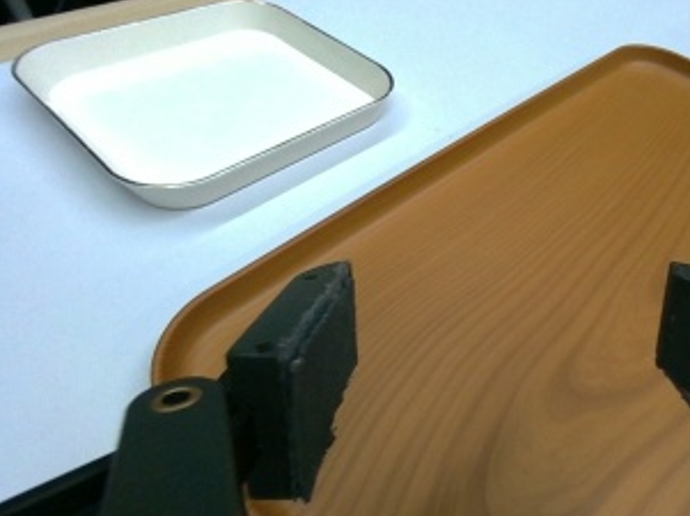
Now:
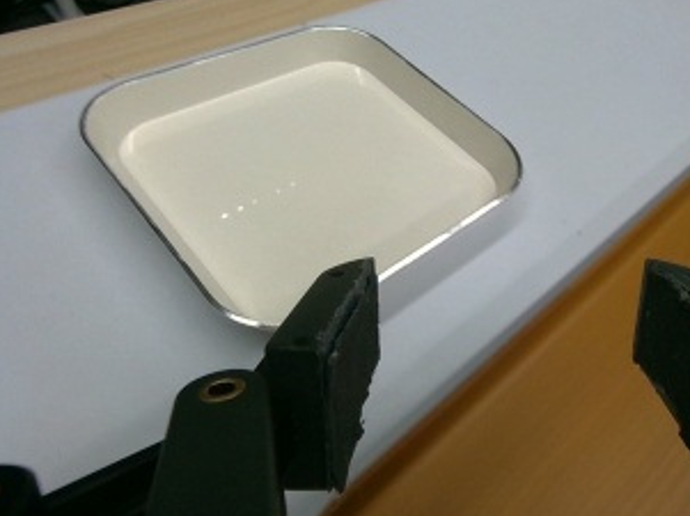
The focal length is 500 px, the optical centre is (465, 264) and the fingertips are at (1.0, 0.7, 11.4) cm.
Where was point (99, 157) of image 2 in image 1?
[31, 92]
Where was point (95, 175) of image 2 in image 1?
[28, 109]
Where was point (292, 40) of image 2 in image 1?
[207, 10]
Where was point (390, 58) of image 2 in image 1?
[288, 19]
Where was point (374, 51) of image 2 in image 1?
[276, 16]
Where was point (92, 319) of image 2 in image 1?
[15, 202]
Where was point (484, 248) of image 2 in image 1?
[364, 149]
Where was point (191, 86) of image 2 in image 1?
[117, 44]
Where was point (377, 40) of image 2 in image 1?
[277, 7]
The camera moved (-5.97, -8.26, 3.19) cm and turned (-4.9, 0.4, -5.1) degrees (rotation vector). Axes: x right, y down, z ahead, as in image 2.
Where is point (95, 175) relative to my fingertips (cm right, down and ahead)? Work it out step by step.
Match in image 1: (28, 109)
Lens distortion: small
Without the rotation = (28, 109) rotated by (4.9, -0.4, 5.1) degrees = (25, 19)
Shift in y = 19 − 175 = -156 px
Pixels from centre = 19 − 264 = -245 px
Depth = (focal length × move down − pixels from centre × move ahead) / shift = (500 × (-8.26) − (-245) × 3.19) / (-156) = (-4130 − (-781.55)) / (-156) = -3348.45 / (-156) = 21.5 cm
Right of the camera ≈ -16.1 cm
Down from the camera ≈ -3.9 cm
From the fingertips = (right, down, depth) − fingertips = (-16.1, -3.9, 21.5) − (1.0, 0.7, 11.4) = (-17.1, -4.6, 10.1) cm
If I closed now, would that point be between the fingertips? no
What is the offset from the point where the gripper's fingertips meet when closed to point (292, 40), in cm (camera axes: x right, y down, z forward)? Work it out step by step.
Match in image 1: (207, 10)
Lens distortion: small
Without the rotation = (207, 10) rotated by (4.9, -0.4, 5.1) degrees = (216, -71)
Shift in y = -71 − 40 = -111 px
Pixels from centre = -71 − 264 = -335 px
Depth = (focal length × move down − pixels from centre × move ahead) / shift = (500 × (-8.26) − (-335) × 3.19) / (-111) = (-4130 − (-1068.65)) / (-111) = -3061.35 / (-111) = 27.6 cm
Right of the camera ≈ -9.7 cm
Down from the camera ≈ -12.5 cm
From the fingertips = (right, down, depth) − fingertips = (-9.7, -12.5, 27.6) − (1.0, 0.7, 11.4) = (-10.7, -13.2, 16.2) cm
If I closed now, would that point be between the fingertips? no
